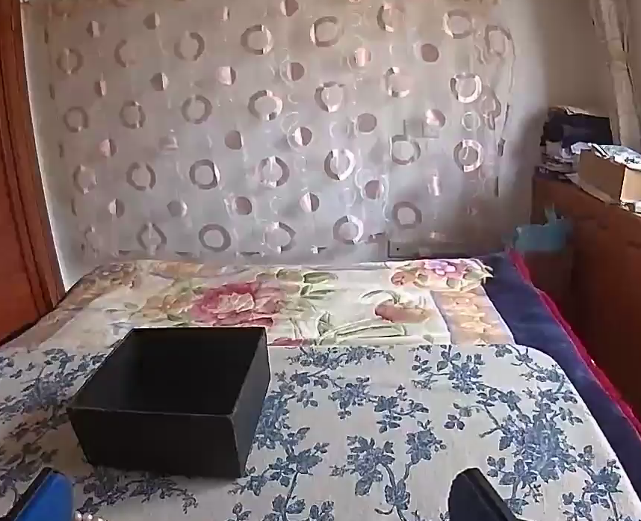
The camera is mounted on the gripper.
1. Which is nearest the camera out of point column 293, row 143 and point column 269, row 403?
Point column 269, row 403
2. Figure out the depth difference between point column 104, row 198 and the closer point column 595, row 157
Approximately 0.59 m
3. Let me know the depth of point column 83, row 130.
Approximately 2.08 m
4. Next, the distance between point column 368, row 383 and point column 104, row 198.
Approximately 2.17 m
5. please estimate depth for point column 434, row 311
Approximately 1.21 m
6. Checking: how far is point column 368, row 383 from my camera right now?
Approximately 0.40 m
